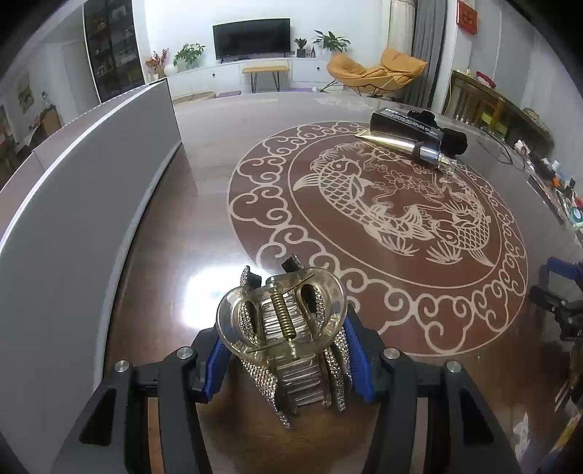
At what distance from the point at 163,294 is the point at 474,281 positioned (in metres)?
0.228

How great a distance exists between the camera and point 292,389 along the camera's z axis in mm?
83

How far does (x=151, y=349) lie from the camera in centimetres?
10.7

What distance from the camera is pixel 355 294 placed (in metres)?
0.128

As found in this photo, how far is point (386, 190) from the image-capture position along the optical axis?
7.30 inches

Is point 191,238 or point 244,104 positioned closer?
point 191,238

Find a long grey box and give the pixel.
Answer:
(73,204)

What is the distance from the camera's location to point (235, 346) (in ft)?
0.250

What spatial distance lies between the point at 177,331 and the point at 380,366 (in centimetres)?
10.9

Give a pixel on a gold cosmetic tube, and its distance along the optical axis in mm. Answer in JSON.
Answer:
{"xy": [405, 144], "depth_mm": 221}

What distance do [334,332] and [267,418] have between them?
0.059 metres

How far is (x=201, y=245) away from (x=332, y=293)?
101mm

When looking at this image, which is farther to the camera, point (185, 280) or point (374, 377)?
point (185, 280)

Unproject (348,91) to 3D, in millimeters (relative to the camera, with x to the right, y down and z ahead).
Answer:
(604, -1546, 1688)

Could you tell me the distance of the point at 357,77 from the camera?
126.2 centimetres

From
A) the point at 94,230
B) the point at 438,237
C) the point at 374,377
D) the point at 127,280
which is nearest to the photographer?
the point at 374,377

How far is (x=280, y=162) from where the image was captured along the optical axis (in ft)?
0.688

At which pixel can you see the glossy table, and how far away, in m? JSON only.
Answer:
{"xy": [204, 204], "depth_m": 0.176}

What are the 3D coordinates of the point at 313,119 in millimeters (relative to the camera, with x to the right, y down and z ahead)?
(40, -192, 283)

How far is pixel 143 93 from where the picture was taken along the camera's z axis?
14.0cm
